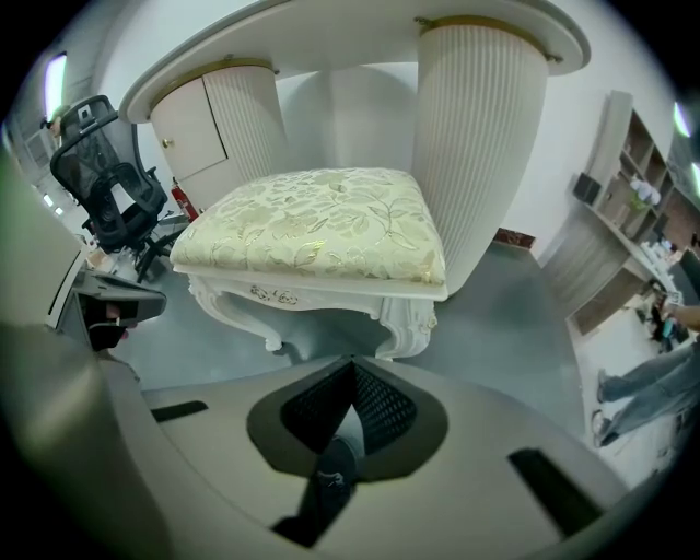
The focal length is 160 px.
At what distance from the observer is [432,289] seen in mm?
127

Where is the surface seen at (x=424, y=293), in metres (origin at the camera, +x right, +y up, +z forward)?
(0.061, -0.013, 0.130)

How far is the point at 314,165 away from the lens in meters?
0.58

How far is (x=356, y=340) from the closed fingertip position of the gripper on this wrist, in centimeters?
40.0

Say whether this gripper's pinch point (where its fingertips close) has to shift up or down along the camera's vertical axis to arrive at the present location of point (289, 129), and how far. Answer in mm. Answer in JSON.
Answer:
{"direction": "up", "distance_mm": 606}

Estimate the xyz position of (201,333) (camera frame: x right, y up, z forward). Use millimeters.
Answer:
(-611, -226, 523)

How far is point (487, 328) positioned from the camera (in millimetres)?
454

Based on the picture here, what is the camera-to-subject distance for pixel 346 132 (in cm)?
45.8

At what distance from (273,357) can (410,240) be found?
0.53 meters

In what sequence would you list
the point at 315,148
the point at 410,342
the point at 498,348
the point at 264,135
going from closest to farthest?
the point at 410,342, the point at 264,135, the point at 498,348, the point at 315,148

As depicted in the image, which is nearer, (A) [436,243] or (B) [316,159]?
(A) [436,243]

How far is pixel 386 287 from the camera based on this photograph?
133 mm

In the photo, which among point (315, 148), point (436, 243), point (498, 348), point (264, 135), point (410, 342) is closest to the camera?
point (436, 243)

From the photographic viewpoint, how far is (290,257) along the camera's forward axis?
137 millimetres

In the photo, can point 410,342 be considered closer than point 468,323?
Yes

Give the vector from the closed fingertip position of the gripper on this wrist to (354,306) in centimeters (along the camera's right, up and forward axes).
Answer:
(1.1, 2.2, 6.8)

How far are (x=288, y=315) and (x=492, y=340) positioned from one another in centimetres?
70.0

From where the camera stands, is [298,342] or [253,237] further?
[298,342]

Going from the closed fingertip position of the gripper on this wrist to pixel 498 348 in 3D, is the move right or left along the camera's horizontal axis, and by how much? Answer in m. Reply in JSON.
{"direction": "right", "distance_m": 0.489}

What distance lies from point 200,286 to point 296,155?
0.61 metres

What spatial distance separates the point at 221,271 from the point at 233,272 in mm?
20

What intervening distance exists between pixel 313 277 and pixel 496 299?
69.7cm

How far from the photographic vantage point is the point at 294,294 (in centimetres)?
17.4

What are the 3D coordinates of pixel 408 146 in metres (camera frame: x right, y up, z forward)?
(0.188, 0.432, 0.440)

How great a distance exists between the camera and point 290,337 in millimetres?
501

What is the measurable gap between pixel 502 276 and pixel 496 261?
78 millimetres

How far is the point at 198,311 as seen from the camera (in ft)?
1.92
